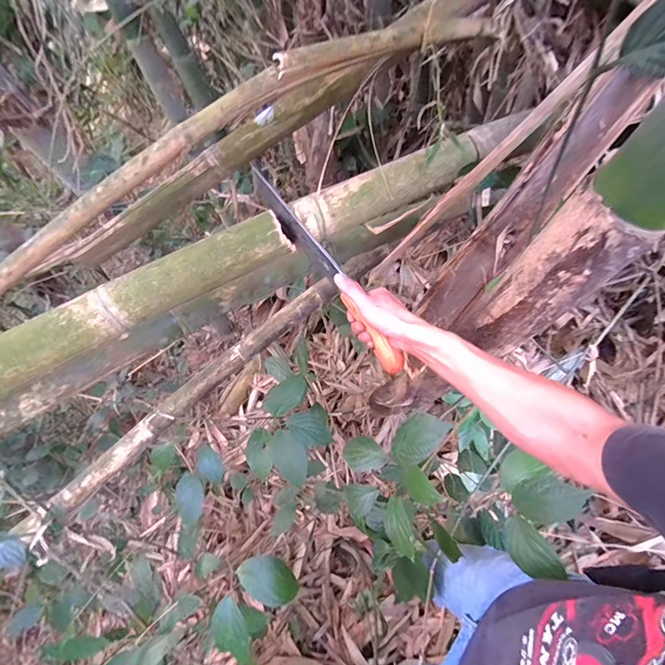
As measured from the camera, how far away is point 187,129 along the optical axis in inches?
19.59

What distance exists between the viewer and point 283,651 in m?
1.089

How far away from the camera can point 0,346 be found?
492mm

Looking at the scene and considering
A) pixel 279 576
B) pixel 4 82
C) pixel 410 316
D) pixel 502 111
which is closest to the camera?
pixel 410 316

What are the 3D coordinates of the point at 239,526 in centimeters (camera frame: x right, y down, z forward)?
(-37.6, 78.3, 146.1)

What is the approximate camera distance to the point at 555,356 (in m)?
1.193

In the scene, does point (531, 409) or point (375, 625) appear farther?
point (375, 625)

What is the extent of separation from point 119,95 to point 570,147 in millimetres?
1368

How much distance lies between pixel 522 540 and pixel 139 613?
3.038ft

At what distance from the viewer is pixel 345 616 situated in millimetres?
1173

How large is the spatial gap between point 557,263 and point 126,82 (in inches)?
57.96

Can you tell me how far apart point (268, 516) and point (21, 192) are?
1587mm

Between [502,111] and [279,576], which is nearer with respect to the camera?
[279,576]

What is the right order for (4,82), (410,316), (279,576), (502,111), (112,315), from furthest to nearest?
(502,111)
(4,82)
(279,576)
(112,315)
(410,316)

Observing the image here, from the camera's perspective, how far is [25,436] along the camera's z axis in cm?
139.2

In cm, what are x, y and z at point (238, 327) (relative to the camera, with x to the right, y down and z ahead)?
(-47.4, -2.6, 181.8)

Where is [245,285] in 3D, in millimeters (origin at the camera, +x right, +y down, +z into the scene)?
(-180, -97, 749)

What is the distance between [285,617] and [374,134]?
5.534ft

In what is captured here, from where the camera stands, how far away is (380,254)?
118.0 centimetres

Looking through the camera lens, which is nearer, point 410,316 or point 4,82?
point 410,316

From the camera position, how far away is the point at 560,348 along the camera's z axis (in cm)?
118.7

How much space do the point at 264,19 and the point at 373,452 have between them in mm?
1266

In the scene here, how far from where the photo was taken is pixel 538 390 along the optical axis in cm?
40.5
